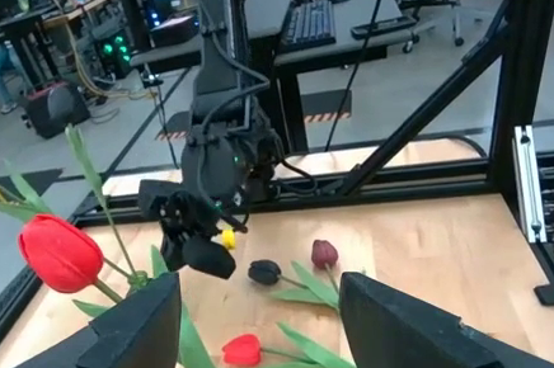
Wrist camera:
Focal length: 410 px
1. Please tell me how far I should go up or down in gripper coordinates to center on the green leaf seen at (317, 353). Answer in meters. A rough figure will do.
0.23 m down
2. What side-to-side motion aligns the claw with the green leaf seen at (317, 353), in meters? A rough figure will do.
0.09 m to the right
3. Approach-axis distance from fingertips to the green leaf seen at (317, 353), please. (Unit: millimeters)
Approx. 279 mm
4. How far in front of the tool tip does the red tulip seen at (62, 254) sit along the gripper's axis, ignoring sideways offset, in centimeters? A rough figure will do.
Approx. 10 cm
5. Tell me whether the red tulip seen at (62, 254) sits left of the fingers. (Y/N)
Y
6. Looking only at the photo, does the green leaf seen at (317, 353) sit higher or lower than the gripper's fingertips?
Lower
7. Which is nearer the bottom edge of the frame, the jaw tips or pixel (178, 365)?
Pixel (178, 365)
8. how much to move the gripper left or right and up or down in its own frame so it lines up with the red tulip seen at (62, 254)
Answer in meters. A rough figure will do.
0.09 m to the left; 0.03 m down
